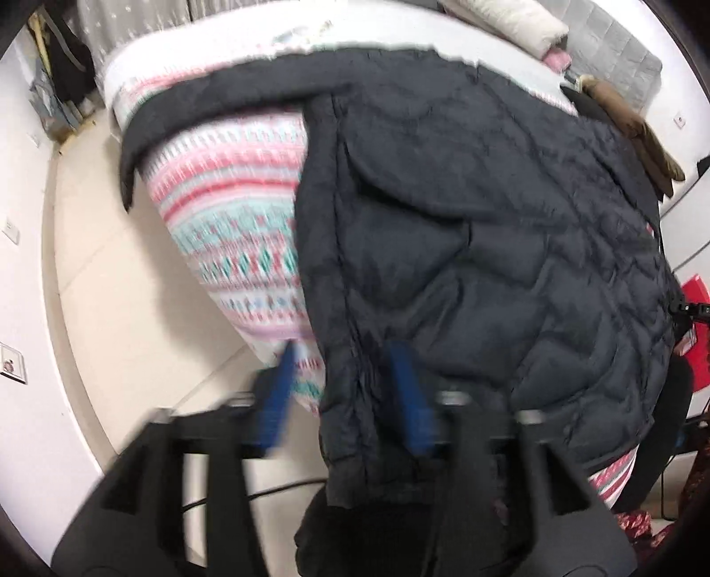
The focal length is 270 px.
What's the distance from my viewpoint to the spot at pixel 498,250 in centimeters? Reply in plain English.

Its depth is about 13.8 cm.

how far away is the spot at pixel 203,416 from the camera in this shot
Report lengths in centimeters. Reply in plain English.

The depth is 6.8 cm.

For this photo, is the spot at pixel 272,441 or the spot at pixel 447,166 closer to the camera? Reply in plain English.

Looks like the spot at pixel 272,441.

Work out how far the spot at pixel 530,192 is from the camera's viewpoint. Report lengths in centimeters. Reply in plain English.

It's roughly 15.7 cm from the lens.

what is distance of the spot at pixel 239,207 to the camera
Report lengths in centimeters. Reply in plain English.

13.5 cm from the camera.

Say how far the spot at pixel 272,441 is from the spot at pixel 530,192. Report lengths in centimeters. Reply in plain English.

~20.8 cm

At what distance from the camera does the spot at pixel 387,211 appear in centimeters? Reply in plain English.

Looks like 13.7 cm.

